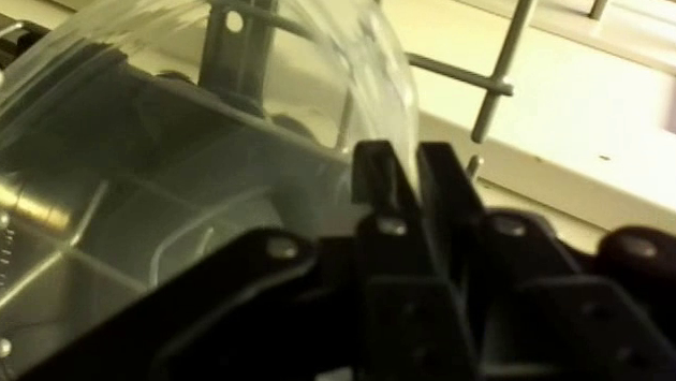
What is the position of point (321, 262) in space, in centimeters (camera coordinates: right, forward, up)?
(-0.3, 12.8, -1.1)

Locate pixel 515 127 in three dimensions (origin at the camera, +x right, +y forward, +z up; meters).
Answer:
(0.080, 0.364, 0.029)

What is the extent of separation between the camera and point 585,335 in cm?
9.8

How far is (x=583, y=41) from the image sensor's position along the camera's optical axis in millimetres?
461

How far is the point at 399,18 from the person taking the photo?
43.6 centimetres

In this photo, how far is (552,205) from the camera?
352 millimetres

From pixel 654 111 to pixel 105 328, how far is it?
371 millimetres

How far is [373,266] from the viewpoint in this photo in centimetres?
11.6

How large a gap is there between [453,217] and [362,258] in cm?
2.7

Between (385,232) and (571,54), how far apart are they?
34.9 cm

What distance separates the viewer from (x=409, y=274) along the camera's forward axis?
113 millimetres

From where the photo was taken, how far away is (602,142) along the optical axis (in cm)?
37.3

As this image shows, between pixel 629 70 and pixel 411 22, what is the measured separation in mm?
124

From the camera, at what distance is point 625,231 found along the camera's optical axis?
0.131m

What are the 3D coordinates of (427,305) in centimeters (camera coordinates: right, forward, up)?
(1.1, 10.2, -1.4)

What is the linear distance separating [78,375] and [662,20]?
495 mm

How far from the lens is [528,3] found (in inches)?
9.31
